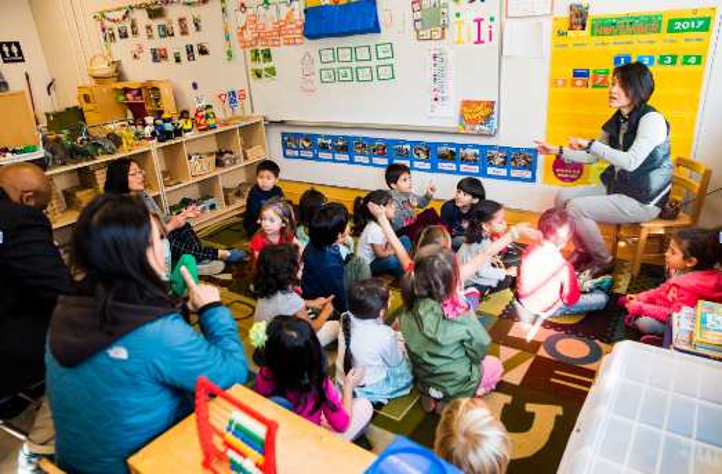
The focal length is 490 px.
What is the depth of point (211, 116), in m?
4.664
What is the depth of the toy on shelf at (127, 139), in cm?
397.3
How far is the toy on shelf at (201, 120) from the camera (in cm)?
455.1
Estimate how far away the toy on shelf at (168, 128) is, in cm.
422.3
